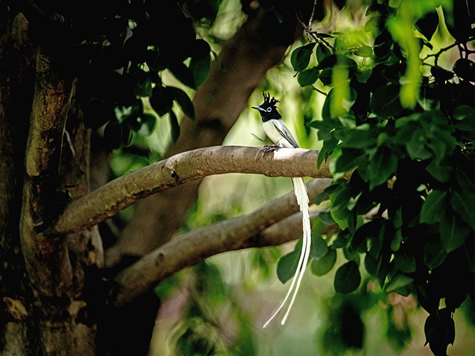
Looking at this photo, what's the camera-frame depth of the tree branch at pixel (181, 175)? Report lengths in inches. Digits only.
62.6
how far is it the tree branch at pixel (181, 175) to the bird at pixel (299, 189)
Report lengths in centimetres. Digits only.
23.0
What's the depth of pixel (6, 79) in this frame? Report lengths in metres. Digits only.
1.753
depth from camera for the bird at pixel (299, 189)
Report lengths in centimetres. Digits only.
166.9
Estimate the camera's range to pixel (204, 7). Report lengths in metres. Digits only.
1.732
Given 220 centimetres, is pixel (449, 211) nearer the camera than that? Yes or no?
Yes.
